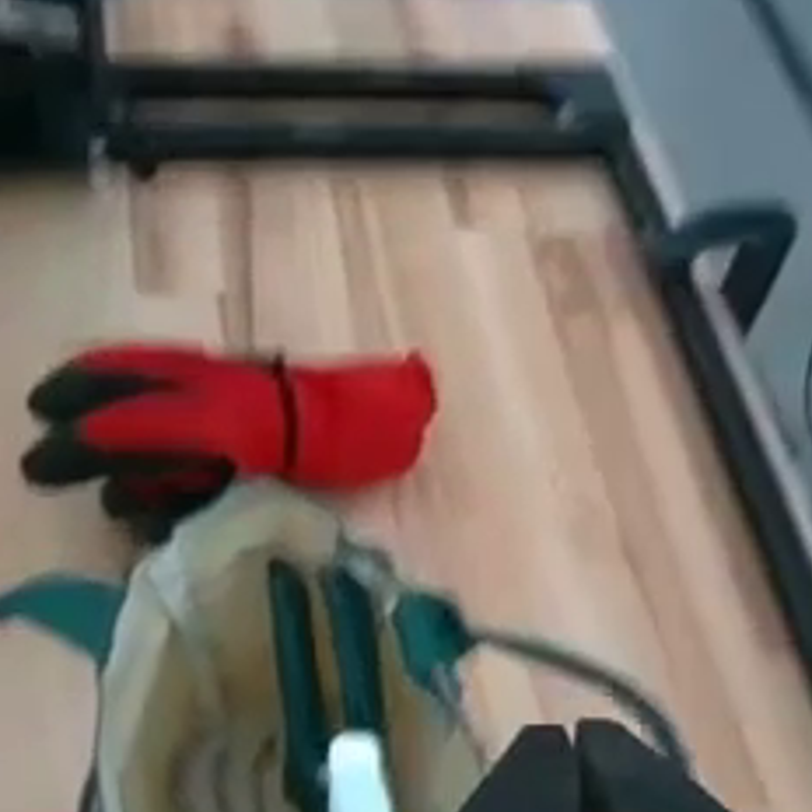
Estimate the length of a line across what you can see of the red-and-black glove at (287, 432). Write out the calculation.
True size ≈ 17.1 cm
Endpoints: (43, 432), (425, 432)
Size in the image = 425 - 43 = 382 px
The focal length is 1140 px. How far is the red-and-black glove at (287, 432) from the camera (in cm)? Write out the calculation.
Distance = focal length × true size / size in the image = 1140 × 17.1 / 382 = 51.0 cm
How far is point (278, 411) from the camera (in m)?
0.517
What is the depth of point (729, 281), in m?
0.706
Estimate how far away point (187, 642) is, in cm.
41.5
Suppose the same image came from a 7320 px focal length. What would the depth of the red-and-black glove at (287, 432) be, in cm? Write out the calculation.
Distance = focal length × true size / size in the image = 7320 × 17.1 / 382 = 327.7 cm
